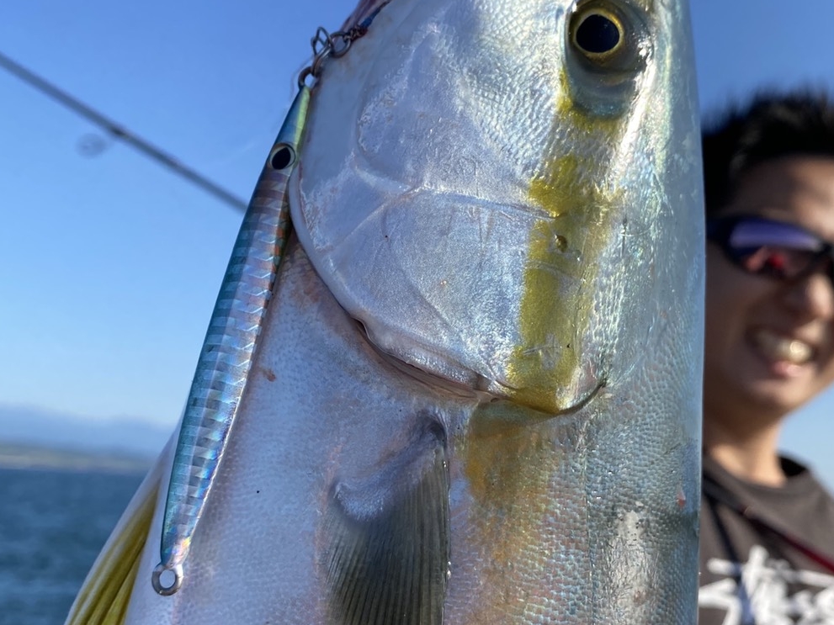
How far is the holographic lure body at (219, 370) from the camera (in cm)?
30.2
